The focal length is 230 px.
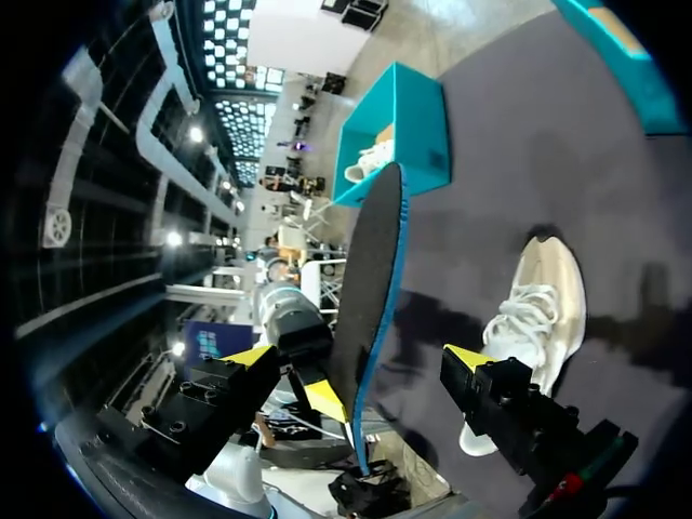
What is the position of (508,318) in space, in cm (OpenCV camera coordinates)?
(15.8, 5.6, 20.2)

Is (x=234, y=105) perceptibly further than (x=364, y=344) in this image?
Yes

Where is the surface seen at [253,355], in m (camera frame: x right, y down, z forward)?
(-0.051, 0.042, 0.093)

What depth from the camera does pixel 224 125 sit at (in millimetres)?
5506

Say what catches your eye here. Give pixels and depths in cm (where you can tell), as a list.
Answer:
- insole (368,293)
- shoe (524,325): 18.3 cm

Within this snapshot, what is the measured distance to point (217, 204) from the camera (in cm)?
637.8

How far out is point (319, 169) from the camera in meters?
5.06

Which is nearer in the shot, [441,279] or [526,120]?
[526,120]

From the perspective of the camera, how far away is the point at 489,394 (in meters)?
0.06

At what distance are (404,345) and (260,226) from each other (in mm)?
6777

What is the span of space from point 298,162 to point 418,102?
6388 millimetres

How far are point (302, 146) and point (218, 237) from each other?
3.97 m

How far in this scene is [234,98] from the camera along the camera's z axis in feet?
15.61

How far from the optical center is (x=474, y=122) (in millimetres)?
347

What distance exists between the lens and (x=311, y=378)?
0.18 meters

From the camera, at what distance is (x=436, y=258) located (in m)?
0.46

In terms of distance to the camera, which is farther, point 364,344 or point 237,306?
point 237,306

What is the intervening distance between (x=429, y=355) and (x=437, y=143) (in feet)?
1.47
